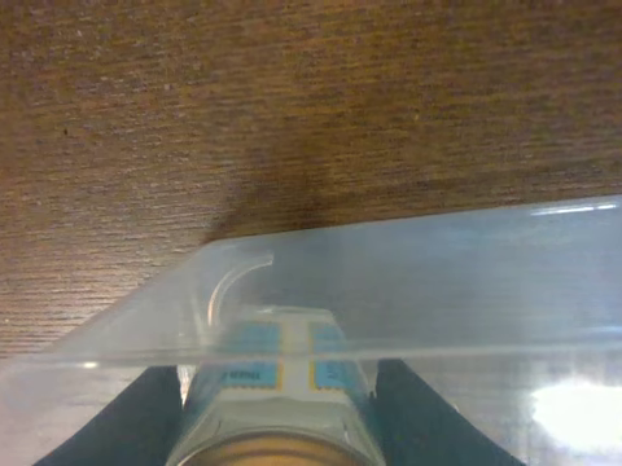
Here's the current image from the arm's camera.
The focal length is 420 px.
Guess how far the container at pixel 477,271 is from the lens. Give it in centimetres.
Around 10.6 centimetres.

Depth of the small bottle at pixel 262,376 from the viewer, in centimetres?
Estimated at 7.6 centimetres.

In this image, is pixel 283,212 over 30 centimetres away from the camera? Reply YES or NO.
NO.

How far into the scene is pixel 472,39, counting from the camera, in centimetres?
9.5 centimetres.

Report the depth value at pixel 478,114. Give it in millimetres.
It's 99 millimetres away.

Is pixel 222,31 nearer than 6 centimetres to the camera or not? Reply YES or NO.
NO.

